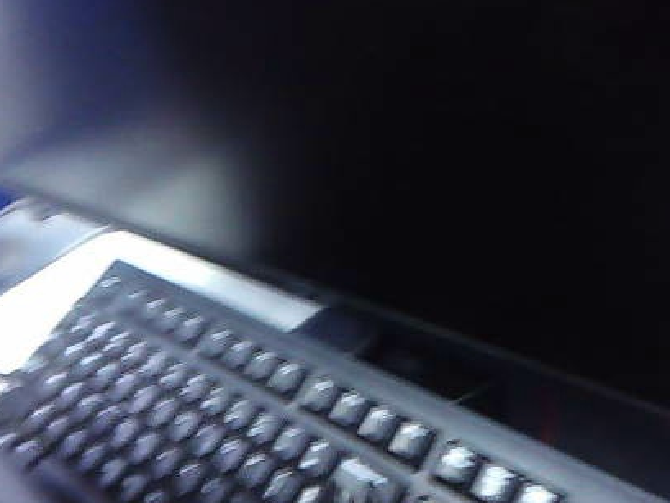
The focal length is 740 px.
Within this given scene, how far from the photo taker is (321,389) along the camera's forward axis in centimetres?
38.6

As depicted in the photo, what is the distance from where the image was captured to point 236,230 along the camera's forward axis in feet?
1.06

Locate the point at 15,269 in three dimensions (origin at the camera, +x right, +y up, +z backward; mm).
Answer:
(-311, -16, -778)

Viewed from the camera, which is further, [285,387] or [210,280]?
[210,280]

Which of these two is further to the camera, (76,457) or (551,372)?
(76,457)

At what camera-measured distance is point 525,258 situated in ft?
0.70

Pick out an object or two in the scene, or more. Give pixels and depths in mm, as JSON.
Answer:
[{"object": "separate keyboard", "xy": [297, 426], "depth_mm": 379}]

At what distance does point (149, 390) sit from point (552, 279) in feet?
0.96

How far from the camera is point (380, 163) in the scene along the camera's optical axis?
9.10 inches

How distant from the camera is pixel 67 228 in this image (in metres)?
0.84

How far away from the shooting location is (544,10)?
0.520ft

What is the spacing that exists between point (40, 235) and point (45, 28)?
0.55 metres

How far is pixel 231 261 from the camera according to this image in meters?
0.34

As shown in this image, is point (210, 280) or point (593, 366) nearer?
point (593, 366)

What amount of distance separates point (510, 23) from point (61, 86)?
0.24 metres

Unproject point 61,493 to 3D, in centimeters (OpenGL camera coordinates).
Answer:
(-14.1, -12.6, -42.0)

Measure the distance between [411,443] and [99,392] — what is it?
205mm

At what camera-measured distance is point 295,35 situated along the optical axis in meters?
0.22
